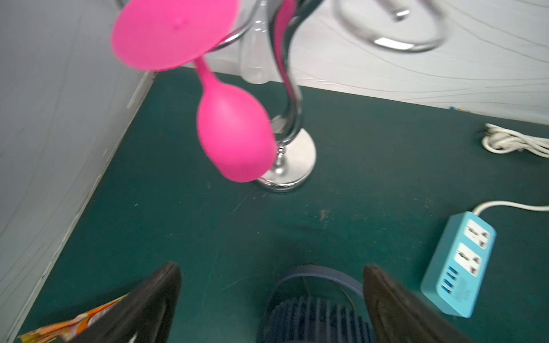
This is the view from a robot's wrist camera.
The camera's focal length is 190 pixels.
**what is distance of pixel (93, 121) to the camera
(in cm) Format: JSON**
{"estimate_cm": 35.4}

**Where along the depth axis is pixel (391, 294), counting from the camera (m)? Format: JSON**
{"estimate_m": 0.078}

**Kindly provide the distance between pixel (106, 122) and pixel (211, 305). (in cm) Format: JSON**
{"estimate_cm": 37.8}

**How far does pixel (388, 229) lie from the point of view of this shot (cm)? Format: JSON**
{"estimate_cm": 33.1}

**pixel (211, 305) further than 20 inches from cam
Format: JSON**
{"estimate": false}

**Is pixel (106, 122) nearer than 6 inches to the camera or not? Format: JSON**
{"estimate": false}

